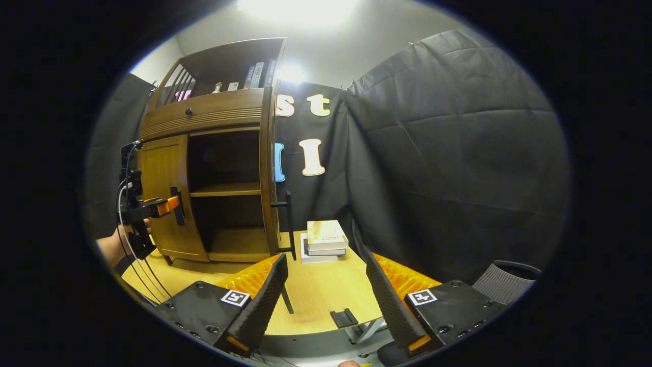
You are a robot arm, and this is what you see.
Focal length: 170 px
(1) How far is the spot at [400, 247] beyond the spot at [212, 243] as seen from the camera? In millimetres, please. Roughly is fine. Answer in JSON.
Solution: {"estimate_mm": 267}
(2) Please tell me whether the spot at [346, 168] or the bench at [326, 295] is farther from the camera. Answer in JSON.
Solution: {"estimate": "spot at [346, 168]"}
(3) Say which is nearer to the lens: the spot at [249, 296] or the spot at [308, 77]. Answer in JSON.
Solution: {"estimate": "spot at [249, 296]"}
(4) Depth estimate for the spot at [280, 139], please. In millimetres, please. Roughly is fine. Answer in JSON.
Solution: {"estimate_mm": 1083}
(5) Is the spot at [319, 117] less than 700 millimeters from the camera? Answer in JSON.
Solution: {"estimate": false}
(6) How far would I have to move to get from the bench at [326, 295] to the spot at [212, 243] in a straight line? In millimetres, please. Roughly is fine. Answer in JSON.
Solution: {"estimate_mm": 541}
